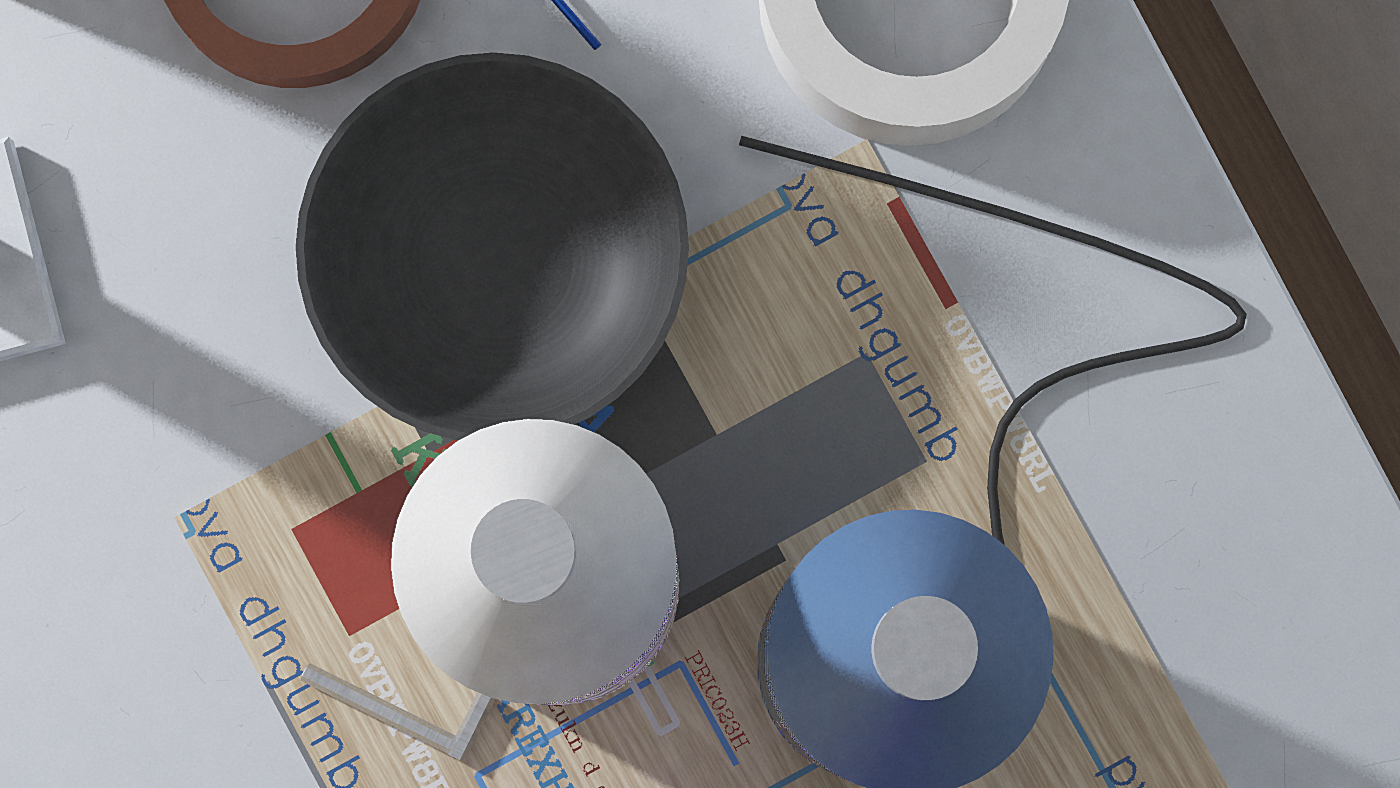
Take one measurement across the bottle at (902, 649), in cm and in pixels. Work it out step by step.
Actual size ≈ 9.2 cm
Endpoints: (758, 649), (1052, 649)
Size in the image = 1052 - 758 = 294 px
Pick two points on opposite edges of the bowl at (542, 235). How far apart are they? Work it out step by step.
Actual size ≈ 14.0 cm
Endpoints: (297, 270), (685, 216)
Size in the image = √((685 - 297)² + (270 - 216)²) = 392 px
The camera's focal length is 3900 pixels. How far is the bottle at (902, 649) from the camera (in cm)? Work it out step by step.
Depth = focal length × actual size / size in the image = 3900 × 9.2 / 294 = 122.0 cm
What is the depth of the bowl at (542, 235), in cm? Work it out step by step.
Depth = focal length × actual size / size in the image = 3900 × 14.0 / 392 = 139.3 cm
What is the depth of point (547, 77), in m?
1.414
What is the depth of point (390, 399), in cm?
140.6
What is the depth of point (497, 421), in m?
1.415
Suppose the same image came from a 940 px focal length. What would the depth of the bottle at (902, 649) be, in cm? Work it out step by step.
Depth = focal length × actual size / size in the image = 940 × 9.2 / 294 = 29.4 cm
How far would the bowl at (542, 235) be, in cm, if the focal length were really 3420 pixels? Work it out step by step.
Depth = focal length × actual size / size in the image = 3420 × 14.0 / 392 = 122.1 cm
